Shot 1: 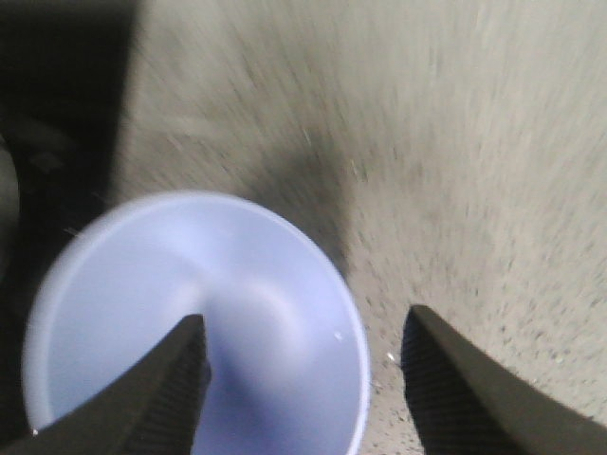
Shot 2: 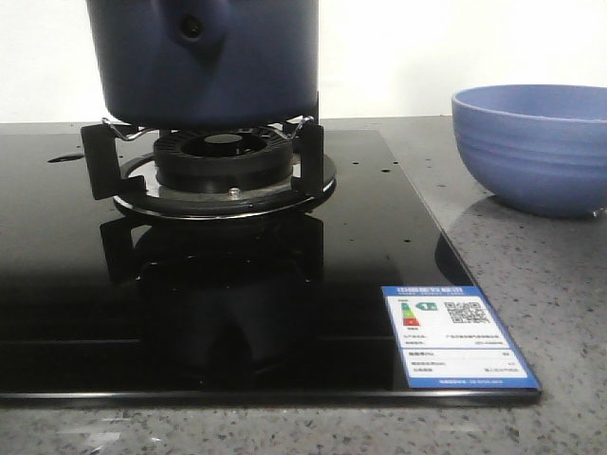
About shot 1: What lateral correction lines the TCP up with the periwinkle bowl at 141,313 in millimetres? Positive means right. -90
